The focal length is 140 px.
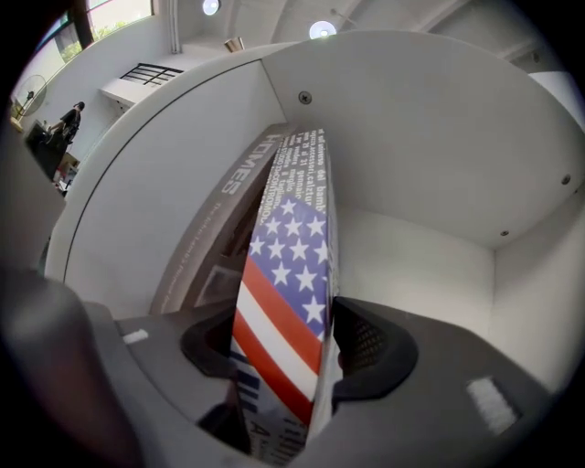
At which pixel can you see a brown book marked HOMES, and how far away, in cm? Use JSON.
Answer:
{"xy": [211, 229], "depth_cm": 8.5}

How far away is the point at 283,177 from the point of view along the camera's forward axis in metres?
0.08

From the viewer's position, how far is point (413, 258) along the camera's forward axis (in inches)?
6.90

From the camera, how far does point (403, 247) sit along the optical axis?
0.615 ft

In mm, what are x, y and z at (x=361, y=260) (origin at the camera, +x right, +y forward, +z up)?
(108, 206, -47)

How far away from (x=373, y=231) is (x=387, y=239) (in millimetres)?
27

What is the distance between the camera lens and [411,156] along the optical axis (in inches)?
4.44

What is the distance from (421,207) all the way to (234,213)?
0.790ft

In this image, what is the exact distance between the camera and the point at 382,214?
8.63 inches

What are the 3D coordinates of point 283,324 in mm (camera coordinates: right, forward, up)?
(-4, 43, -33)

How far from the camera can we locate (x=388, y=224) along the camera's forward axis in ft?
0.69

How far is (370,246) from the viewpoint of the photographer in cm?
20.9

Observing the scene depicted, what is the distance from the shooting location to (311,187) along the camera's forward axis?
0.07m

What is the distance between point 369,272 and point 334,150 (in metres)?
0.18

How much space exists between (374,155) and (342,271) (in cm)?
17.2

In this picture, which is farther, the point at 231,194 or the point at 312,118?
the point at 312,118

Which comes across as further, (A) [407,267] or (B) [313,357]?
(A) [407,267]

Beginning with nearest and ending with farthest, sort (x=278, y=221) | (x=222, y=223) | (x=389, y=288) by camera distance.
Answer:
(x=278, y=221), (x=222, y=223), (x=389, y=288)
